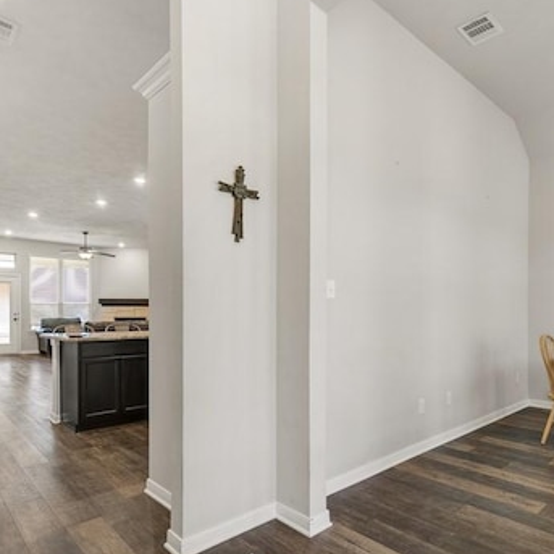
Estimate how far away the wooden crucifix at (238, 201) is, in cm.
211.5
